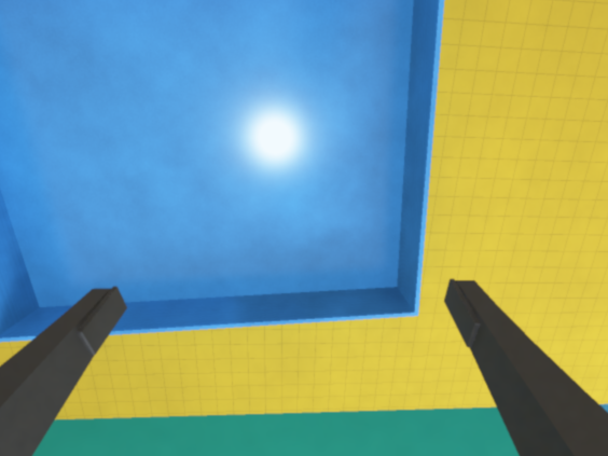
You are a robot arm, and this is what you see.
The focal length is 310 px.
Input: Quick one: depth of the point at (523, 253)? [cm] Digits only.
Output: 24.5
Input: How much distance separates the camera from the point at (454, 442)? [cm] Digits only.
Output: 55.4
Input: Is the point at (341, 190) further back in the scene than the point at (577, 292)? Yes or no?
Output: no
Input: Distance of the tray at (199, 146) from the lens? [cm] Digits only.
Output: 21.1
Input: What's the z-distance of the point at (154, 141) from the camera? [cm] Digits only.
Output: 20.9
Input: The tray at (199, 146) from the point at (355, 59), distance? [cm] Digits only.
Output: 11.5
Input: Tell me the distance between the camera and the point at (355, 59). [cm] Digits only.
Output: 19.9
